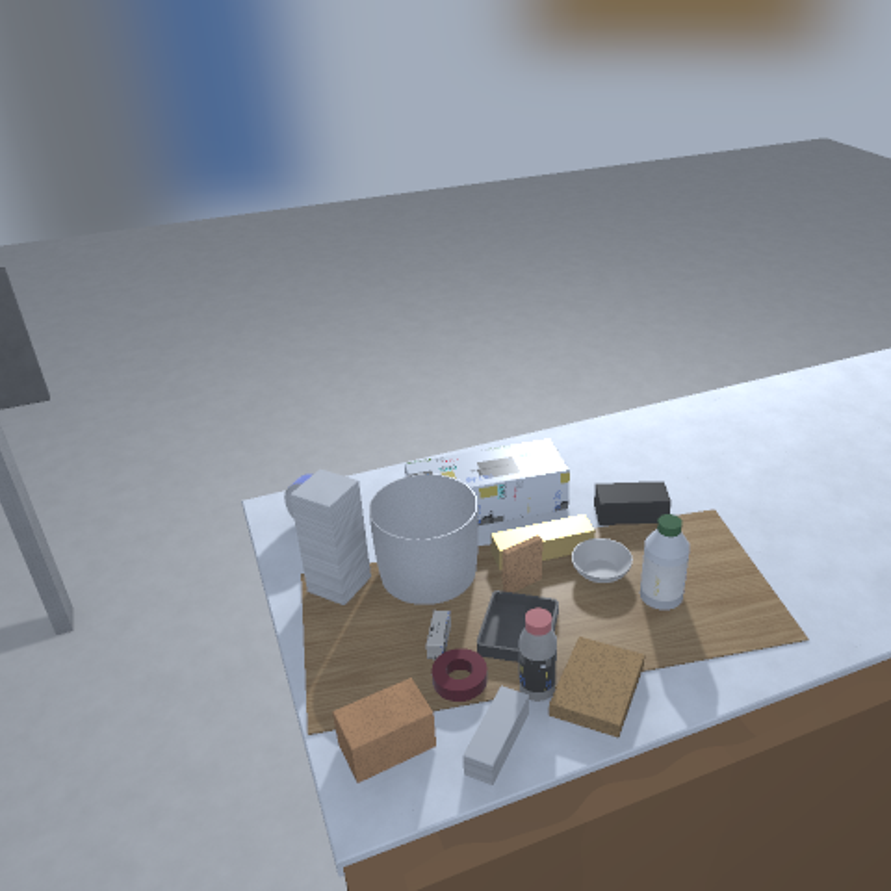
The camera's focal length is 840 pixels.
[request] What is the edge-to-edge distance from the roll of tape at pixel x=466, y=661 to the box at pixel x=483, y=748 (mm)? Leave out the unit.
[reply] 28
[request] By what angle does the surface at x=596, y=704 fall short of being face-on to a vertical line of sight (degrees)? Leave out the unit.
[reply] 0
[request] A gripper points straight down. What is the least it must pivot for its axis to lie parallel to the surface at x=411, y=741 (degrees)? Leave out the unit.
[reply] 0
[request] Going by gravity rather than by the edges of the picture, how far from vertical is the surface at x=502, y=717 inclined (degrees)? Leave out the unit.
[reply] 89
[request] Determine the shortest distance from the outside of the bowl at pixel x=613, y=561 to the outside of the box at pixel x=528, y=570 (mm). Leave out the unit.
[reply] 42
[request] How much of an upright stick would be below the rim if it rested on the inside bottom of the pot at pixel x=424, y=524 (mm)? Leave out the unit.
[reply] 113
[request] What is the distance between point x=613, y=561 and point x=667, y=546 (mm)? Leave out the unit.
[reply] 135
